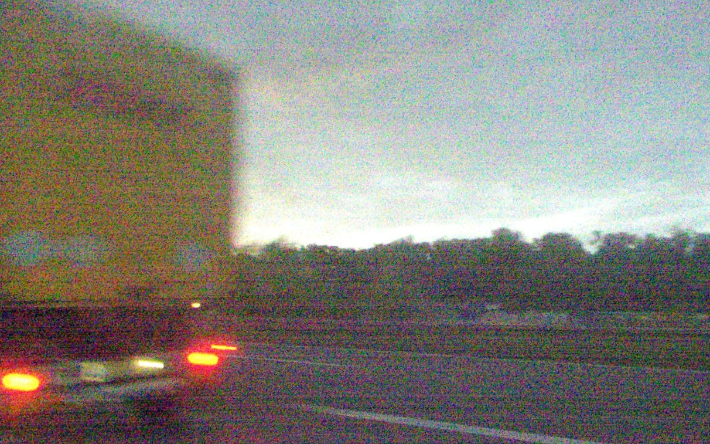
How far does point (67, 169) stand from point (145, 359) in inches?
110

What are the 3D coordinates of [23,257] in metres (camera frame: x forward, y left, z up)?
(4.49, 2.42, -0.27)

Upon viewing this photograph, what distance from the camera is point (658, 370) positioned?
35.8ft

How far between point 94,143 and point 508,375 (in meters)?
7.71

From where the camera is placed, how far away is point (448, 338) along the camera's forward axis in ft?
54.5

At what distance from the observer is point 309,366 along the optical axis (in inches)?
443

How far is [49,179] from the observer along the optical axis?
436cm

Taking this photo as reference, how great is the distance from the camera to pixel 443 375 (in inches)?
394

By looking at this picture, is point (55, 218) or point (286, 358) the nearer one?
point (55, 218)

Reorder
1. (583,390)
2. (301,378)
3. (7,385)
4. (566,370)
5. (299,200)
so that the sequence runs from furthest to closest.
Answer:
(566,370) → (301,378) → (583,390) → (299,200) → (7,385)

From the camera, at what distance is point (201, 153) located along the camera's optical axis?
17.7 feet

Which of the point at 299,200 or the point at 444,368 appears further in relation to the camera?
the point at 444,368

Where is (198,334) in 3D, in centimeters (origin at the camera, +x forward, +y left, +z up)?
(613, 162, -113)

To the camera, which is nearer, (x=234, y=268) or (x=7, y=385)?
(x=7, y=385)

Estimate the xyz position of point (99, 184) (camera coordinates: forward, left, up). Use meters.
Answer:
(4.59, 1.90, 0.25)

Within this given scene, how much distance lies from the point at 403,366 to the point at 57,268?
26.5 ft

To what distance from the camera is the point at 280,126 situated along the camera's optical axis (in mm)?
6259

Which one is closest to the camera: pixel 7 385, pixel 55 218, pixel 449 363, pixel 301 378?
pixel 55 218

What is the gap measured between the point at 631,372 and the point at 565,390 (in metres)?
3.29

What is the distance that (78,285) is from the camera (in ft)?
14.4

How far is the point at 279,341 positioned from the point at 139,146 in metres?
14.0

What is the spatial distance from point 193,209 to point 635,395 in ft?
21.1

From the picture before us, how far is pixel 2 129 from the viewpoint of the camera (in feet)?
15.8
